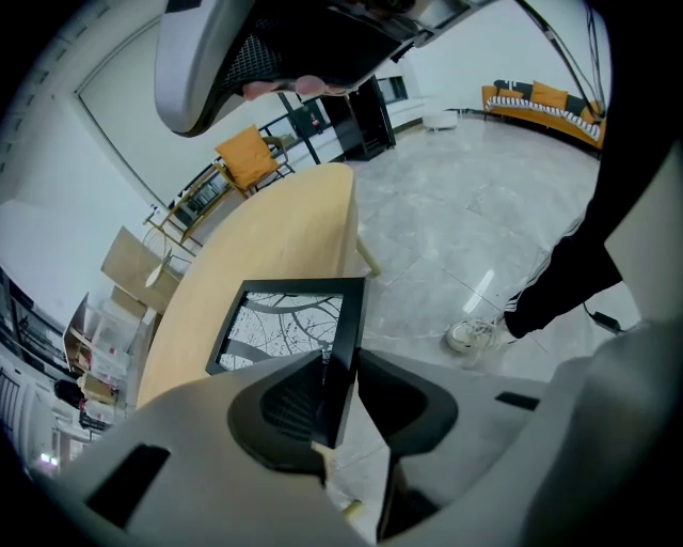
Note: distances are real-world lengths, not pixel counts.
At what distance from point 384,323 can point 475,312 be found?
1.051ft

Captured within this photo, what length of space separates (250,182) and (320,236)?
1.339 meters

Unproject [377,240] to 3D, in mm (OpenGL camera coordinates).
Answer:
(185, 162, -801)

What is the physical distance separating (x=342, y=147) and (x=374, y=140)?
36.5cm

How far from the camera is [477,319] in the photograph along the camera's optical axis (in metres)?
0.390

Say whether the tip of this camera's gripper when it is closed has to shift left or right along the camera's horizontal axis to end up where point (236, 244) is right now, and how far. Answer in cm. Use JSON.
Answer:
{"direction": "left", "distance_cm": 23.2}

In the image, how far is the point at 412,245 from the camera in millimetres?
699

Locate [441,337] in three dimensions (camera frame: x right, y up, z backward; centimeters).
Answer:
(32.6, -20.9, -45.6)

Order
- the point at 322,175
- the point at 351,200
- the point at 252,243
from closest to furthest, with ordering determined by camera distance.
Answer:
the point at 351,200 < the point at 252,243 < the point at 322,175

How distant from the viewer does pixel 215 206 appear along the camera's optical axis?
1.030 meters

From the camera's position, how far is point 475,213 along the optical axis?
2.113 ft

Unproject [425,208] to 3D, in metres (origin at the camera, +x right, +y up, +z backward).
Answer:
(0.461, 0.350, -0.792)

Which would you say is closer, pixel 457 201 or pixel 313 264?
pixel 313 264

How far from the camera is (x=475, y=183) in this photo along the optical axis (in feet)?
2.447

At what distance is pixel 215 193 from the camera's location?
4.385 feet

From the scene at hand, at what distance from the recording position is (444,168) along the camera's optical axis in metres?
0.937

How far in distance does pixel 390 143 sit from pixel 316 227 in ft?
6.205

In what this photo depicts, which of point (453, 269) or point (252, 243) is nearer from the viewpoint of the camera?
point (252, 243)

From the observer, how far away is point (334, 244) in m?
0.178

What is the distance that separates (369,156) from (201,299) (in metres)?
1.784

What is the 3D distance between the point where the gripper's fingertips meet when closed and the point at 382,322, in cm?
49.7

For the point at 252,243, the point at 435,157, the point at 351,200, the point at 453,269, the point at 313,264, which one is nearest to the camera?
the point at 313,264

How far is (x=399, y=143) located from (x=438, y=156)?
2.170 ft

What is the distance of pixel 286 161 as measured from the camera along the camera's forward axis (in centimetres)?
109.0

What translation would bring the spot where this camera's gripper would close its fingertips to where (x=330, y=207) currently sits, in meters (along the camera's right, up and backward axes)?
(-0.024, 0.150, -0.120)

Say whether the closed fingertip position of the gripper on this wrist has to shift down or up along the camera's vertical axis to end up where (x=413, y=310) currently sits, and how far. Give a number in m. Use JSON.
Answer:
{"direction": "down", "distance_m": 0.082}

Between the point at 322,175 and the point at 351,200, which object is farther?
the point at 322,175
